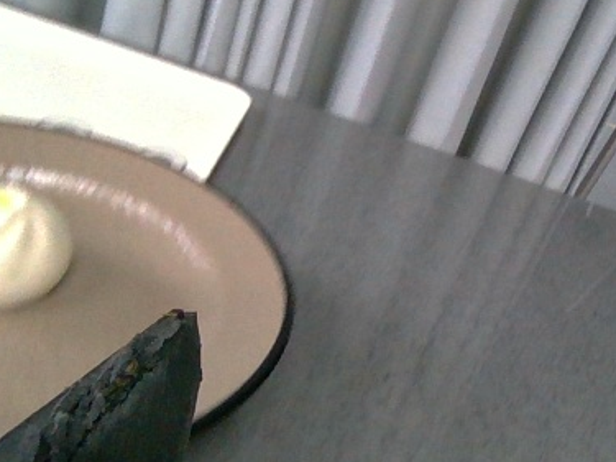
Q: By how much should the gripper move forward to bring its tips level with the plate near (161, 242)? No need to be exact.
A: about 19cm
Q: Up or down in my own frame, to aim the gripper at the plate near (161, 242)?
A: down
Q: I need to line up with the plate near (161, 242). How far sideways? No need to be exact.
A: 13cm left
